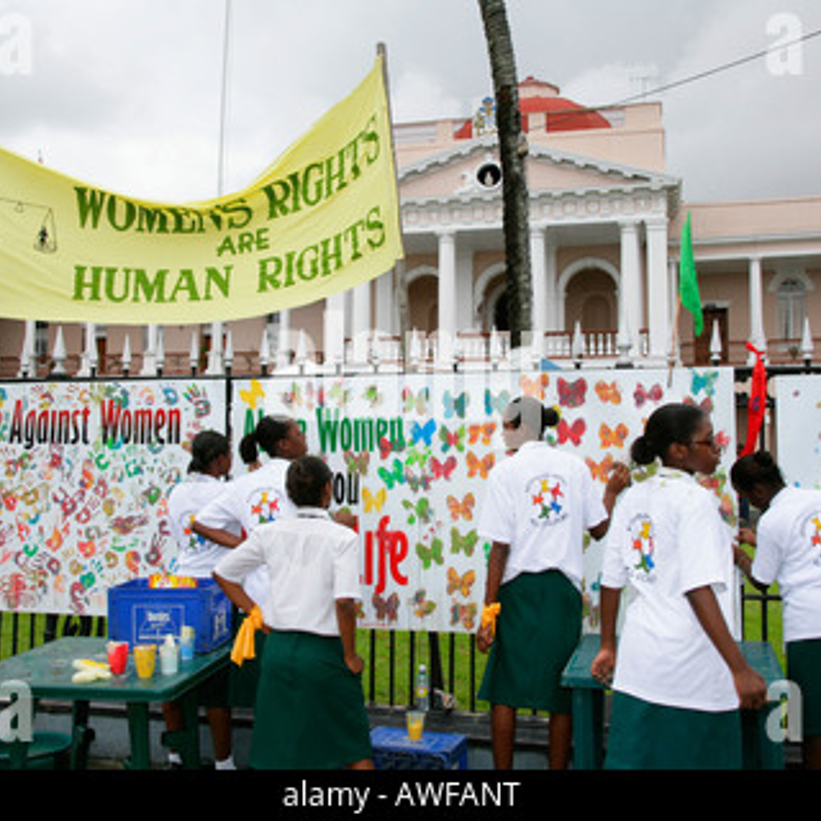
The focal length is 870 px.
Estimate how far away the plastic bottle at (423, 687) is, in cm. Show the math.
Opposite edges: (421, 663), (423, 711)
Actual size ≈ 24.8 cm
Apparent size = sqrt((423 - 421)^2 + (711 - 663)^2) = 48 px
Depth = focal length * actual size / apparent size = 870 * 24.8 / 48 = 449.5 cm
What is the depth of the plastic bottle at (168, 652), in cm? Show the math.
Opposite edges: (168, 634), (168, 675)
Actual size ≈ 17.5 cm
Apparent size = 675 - 634 = 41 px
Depth = focal length * actual size / apparent size = 870 * 17.5 / 41 = 371.3 cm
